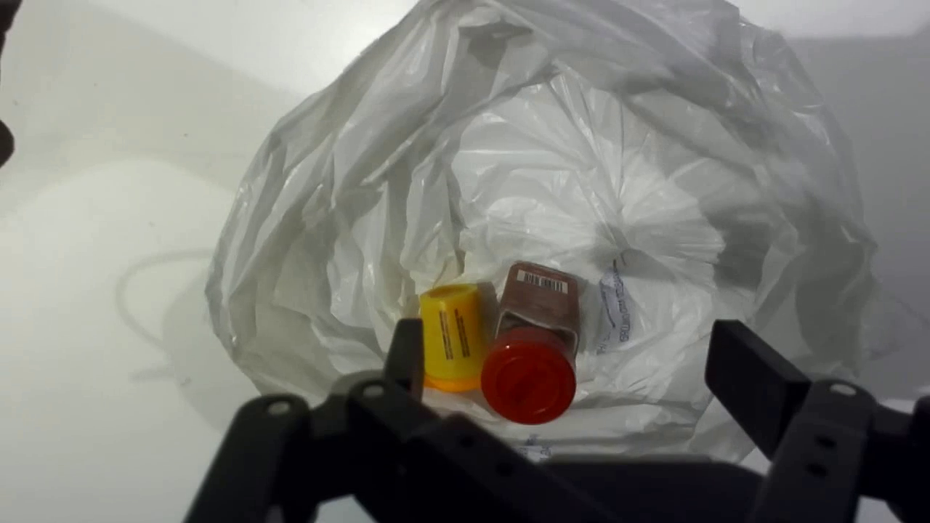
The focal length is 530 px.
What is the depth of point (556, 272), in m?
0.323
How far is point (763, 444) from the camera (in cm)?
13.2
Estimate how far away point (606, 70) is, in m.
0.260
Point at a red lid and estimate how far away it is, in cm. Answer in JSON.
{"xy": [527, 373], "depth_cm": 24.1}
